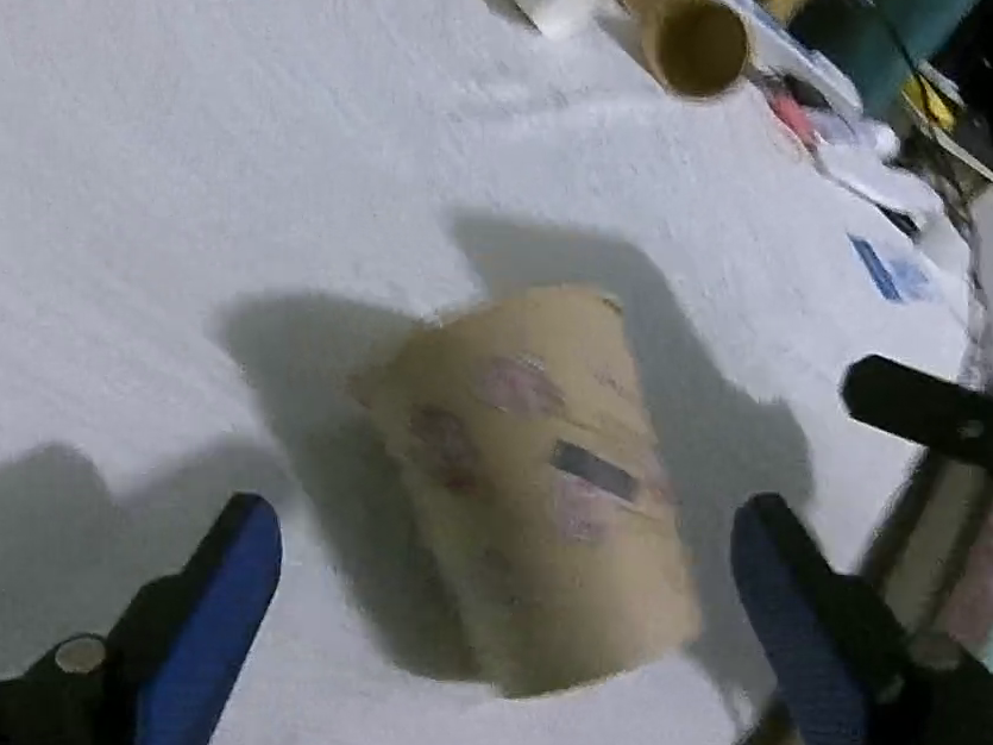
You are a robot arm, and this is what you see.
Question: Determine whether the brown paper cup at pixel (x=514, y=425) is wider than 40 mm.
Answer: yes

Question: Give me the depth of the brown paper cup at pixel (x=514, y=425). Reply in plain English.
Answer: It's 151 mm away.

